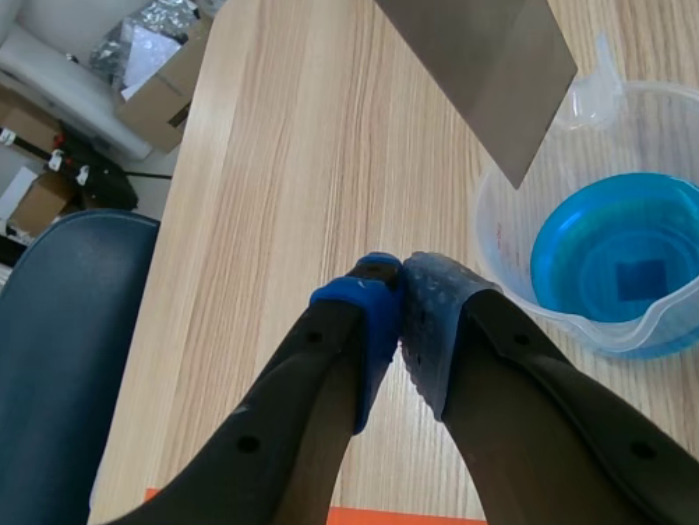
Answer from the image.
1. ok so the spot at (581,317) and the spot at (664,186), which one is further away from the camera in this shot
the spot at (664,186)
2. Need depth of the spot at (627,143) from the camera.
224 millimeters
3. Of the two, the spot at (356,203) and the spot at (331,422), which one is farther back?
the spot at (356,203)
